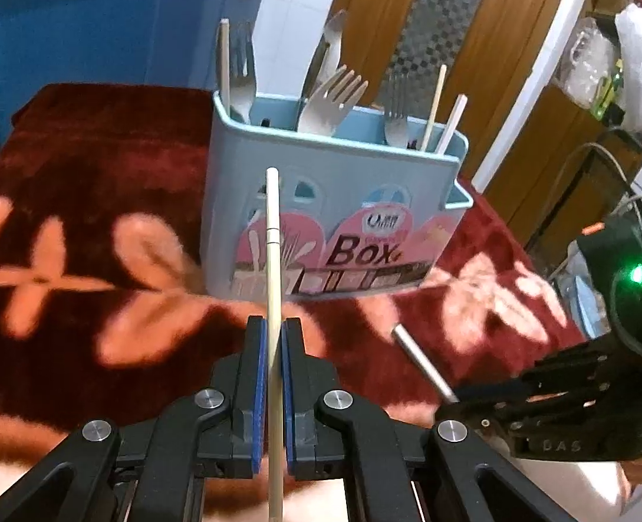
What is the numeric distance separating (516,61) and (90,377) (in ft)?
5.410

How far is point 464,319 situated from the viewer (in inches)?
11.24

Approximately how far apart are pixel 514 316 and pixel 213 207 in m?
0.287

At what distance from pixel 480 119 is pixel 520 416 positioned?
1530 millimetres

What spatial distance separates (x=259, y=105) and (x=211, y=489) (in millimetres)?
214

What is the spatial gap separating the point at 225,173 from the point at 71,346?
127 millimetres

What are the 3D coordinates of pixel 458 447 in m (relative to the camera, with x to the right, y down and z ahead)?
(0.029, 0.039, 0.065)

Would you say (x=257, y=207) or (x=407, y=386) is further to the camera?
(x=407, y=386)

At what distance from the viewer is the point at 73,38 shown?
46.7 centimetres

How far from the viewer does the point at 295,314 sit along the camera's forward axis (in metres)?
0.235

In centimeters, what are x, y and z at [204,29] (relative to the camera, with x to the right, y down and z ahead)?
(-35.0, -72.7, 93.6)

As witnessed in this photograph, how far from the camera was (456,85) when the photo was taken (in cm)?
132.9

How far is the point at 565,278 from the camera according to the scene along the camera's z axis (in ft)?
1.914

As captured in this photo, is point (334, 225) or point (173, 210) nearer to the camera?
point (334, 225)

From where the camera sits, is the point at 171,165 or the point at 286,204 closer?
the point at 286,204

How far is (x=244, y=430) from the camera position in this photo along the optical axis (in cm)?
7.1

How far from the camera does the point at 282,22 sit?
129.0 centimetres

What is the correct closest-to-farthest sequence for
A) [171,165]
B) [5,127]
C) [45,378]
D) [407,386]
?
[45,378], [407,386], [171,165], [5,127]

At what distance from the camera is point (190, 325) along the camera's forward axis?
0.200m

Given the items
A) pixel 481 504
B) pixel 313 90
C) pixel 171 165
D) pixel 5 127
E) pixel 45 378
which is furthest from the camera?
pixel 5 127

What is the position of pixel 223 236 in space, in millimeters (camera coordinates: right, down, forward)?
(-54, -13, 197)

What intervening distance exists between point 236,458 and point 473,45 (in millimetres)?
1590

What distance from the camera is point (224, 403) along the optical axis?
0.078 meters
